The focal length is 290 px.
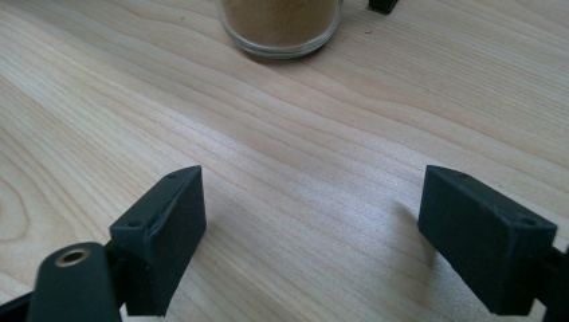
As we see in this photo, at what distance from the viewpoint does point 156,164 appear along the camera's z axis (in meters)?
0.12

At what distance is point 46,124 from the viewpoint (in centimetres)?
13.1

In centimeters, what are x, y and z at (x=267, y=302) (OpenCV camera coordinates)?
(-0.5, 4.7, 9.7)

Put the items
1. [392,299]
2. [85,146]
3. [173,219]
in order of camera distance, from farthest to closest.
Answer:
[85,146] > [392,299] > [173,219]

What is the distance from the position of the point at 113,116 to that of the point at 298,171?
0.293 ft

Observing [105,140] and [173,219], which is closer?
[173,219]

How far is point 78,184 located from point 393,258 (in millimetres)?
126

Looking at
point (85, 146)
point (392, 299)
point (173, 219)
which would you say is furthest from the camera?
point (85, 146)

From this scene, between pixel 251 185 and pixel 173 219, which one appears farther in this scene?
pixel 251 185

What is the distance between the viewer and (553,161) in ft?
0.40

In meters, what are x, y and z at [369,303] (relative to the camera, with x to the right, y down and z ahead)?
(0.029, 0.047, 0.097)

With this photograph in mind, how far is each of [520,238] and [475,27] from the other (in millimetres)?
150

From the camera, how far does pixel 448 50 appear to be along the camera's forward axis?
0.15 metres

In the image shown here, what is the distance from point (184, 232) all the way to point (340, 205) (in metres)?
0.06

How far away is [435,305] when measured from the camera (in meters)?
0.10

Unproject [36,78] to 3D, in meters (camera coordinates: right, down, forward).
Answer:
(-0.123, -0.042, 0.145)

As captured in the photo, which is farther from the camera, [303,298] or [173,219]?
[303,298]

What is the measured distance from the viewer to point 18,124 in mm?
131

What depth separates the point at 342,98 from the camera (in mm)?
139

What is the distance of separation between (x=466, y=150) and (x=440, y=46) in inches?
2.58

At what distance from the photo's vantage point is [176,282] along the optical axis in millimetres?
71

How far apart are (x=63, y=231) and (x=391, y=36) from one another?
0.584 feet

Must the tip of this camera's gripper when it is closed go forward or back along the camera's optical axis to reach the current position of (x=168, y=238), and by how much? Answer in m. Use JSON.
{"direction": "back", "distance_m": 0.045}

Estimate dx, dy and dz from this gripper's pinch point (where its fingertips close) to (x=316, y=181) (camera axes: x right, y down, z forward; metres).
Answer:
(0.004, 0.000, 0.006)

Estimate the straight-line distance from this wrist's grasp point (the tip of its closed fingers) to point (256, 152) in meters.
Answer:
0.03

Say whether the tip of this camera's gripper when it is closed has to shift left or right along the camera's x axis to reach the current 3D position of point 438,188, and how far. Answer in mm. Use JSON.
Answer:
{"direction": "right", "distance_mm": 36}

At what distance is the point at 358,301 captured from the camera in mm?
97
